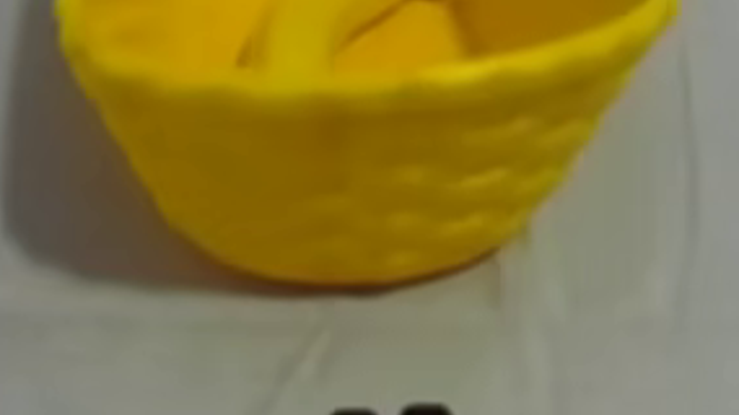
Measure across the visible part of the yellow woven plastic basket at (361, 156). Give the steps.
Physical span ≈ 17.9 cm
Edge pixels: (60, 27), (667, 27)
Span in pixels = 667 - 60 = 607 px
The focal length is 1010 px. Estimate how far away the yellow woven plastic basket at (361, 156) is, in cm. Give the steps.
Depth = focal length × physical span / span in pixels = 1010 × 17.9 / 607 = 29.8 cm
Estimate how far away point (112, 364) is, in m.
0.344
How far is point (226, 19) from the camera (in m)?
0.444
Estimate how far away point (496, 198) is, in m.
0.329
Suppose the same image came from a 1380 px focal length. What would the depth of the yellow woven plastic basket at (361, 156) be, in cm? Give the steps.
Depth = focal length × physical span / span in pixels = 1380 × 17.9 / 607 = 40.7 cm
